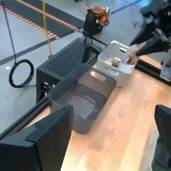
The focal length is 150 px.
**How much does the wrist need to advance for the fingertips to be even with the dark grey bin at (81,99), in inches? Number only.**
14.4

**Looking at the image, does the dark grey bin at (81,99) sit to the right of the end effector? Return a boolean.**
false

